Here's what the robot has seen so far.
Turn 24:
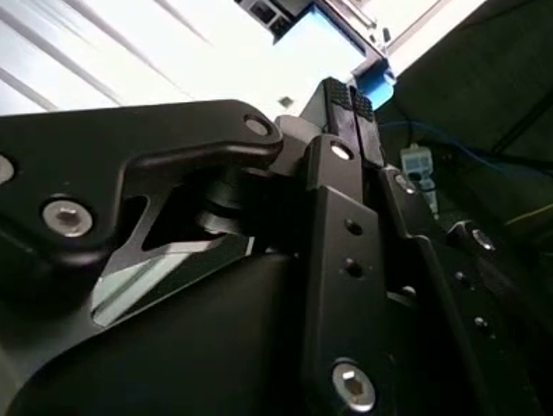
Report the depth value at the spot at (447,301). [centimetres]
Approx. 8.8 cm
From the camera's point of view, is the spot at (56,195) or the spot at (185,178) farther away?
The spot at (185,178)
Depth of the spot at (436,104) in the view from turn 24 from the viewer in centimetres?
Approx. 127.8 cm
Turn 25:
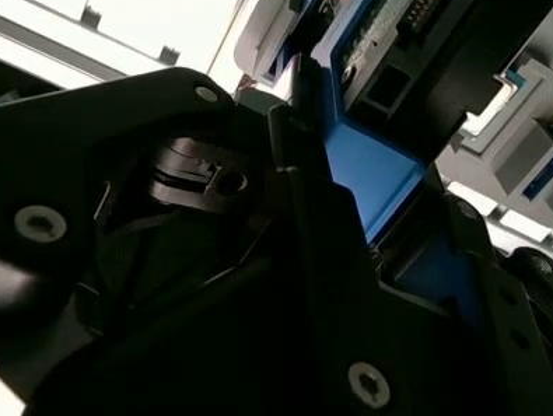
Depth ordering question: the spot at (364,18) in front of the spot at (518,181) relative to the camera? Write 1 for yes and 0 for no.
1
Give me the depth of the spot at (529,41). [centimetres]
Approx. 24.8 cm
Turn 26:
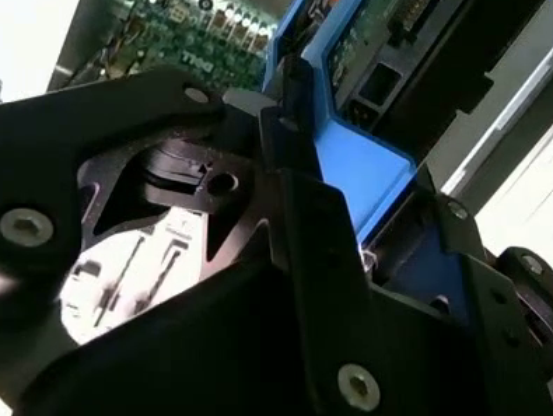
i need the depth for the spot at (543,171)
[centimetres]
Approx. 51.8 cm
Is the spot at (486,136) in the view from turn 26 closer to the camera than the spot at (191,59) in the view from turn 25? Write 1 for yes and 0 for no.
0
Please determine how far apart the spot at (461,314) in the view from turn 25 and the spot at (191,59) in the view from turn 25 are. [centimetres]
Approx. 20.9 cm
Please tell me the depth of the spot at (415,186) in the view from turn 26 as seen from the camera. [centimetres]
Approx. 13.4 cm
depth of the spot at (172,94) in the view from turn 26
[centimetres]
Approx. 10.4 cm
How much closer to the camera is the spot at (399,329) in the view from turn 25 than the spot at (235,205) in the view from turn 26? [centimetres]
2.9 cm
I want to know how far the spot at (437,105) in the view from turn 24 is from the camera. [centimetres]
Approx. 128.0 cm
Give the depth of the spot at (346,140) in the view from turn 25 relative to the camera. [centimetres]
Approx. 11.6 cm
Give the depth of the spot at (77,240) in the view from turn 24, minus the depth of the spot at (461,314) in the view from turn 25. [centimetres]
-2.3 cm
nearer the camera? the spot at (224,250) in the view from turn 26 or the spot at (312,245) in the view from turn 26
The spot at (312,245) in the view from turn 26
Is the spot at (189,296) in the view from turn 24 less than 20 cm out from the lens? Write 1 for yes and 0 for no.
1
